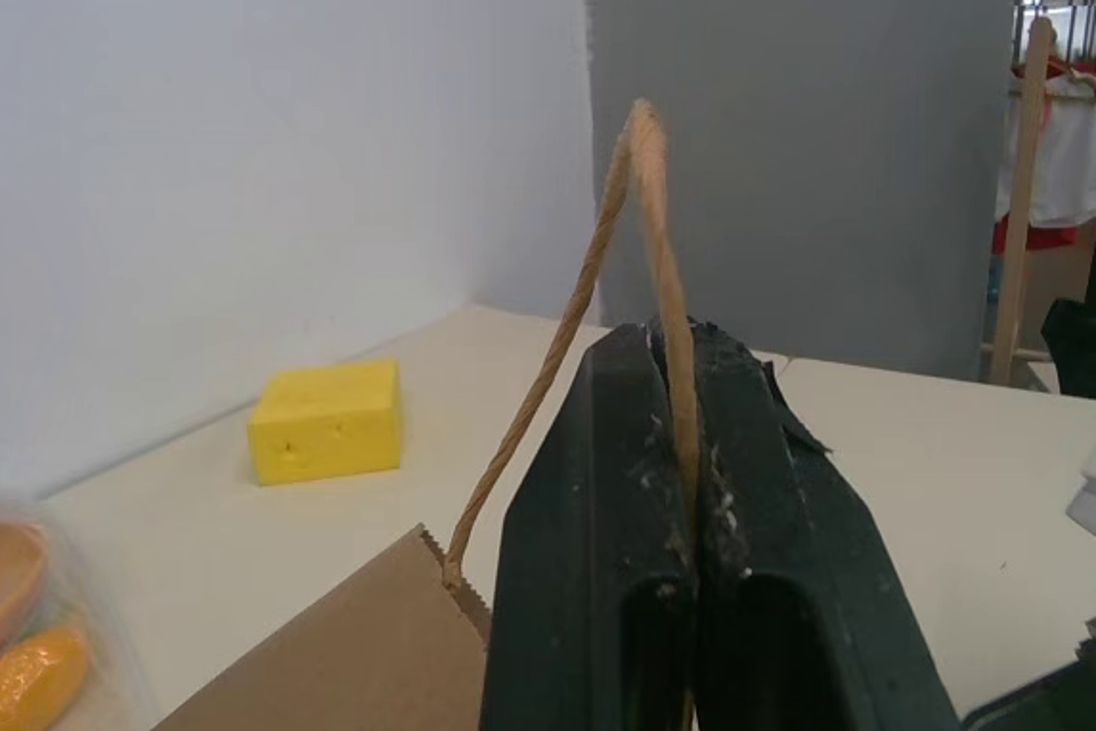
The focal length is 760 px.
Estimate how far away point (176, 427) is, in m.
0.603
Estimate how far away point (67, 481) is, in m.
0.542
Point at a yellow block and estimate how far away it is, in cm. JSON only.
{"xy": [324, 420], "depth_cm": 51.8}
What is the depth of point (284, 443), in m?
0.518
